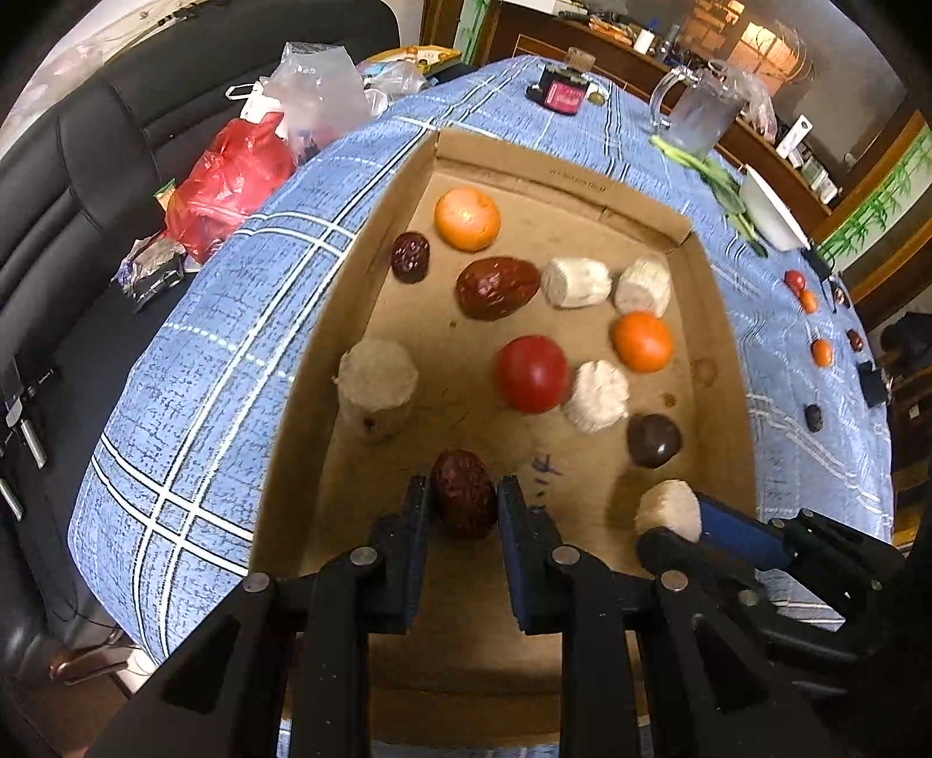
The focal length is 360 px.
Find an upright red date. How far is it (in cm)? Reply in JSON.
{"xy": [464, 493], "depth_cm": 11.3}
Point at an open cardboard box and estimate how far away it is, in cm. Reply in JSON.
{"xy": [707, 301], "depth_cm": 19.5}
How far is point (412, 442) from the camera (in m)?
0.140
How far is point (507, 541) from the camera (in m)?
0.090
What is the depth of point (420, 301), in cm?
16.7
